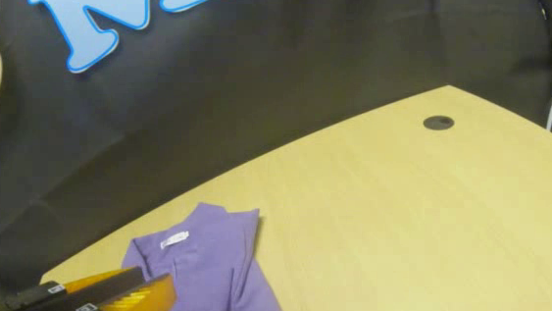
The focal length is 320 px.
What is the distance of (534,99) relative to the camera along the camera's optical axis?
0.60 m

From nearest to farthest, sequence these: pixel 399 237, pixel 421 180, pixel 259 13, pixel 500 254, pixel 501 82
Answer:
pixel 500 254
pixel 399 237
pixel 421 180
pixel 259 13
pixel 501 82

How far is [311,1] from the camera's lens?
0.51 meters

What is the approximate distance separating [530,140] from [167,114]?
629 millimetres

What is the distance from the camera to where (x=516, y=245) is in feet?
0.78

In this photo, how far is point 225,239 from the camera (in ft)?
1.38

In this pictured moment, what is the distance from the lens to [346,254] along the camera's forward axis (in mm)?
330

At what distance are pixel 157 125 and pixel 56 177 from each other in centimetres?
27.4

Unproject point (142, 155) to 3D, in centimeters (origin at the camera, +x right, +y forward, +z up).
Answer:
(-26.7, 60.1, 1.3)

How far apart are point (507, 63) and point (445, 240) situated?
585 mm

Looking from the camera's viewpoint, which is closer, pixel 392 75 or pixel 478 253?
pixel 478 253

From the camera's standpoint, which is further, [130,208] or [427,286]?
[130,208]

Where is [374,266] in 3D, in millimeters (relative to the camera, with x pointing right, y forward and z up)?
(102, 296, -127)

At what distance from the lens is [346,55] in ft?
1.89

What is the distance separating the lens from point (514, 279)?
0.679 ft

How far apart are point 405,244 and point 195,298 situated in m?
0.25

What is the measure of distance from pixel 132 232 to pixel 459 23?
0.87 meters

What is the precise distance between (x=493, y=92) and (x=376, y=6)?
0.36 meters

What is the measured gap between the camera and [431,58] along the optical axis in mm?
596

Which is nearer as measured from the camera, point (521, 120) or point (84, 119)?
point (521, 120)

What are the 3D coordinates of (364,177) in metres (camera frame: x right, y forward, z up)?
(0.131, 0.458, -0.033)

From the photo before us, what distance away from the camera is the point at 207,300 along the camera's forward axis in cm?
29.9

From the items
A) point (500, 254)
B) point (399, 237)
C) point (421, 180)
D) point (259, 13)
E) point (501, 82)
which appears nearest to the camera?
point (500, 254)
